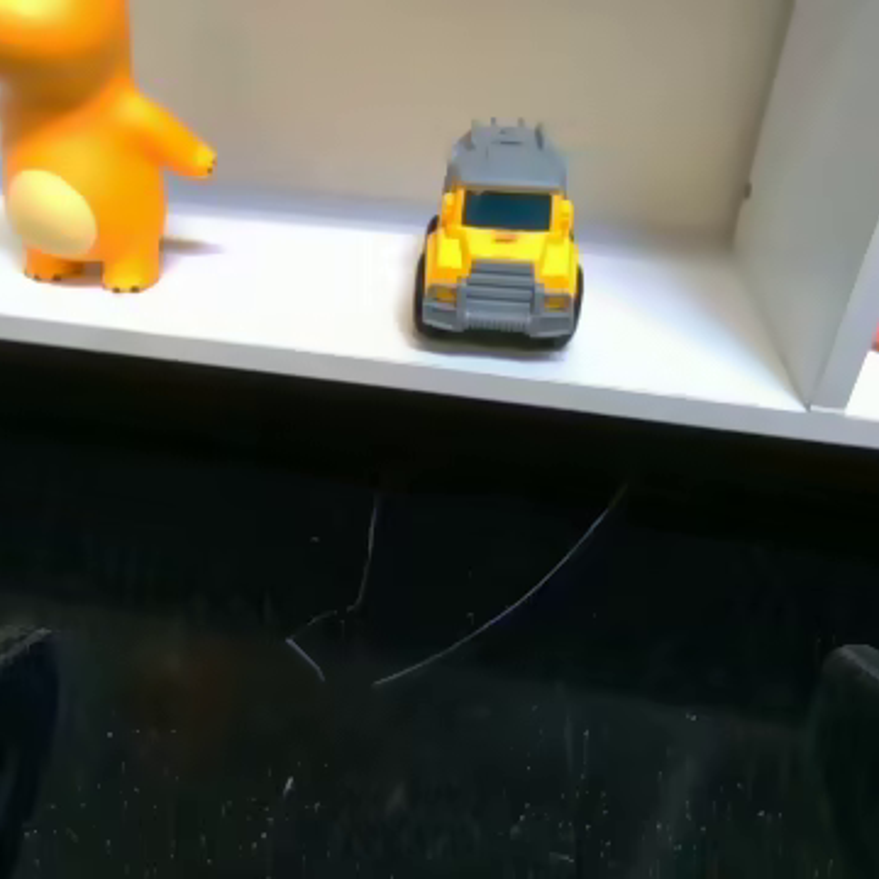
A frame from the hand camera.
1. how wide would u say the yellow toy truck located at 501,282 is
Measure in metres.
About 0.053 m.
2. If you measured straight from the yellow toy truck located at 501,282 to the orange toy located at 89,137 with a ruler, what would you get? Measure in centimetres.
About 17.1 cm.
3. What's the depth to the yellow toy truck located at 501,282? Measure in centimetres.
About 28.4 cm.
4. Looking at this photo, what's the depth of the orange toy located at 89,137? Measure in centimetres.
About 30.8 cm.
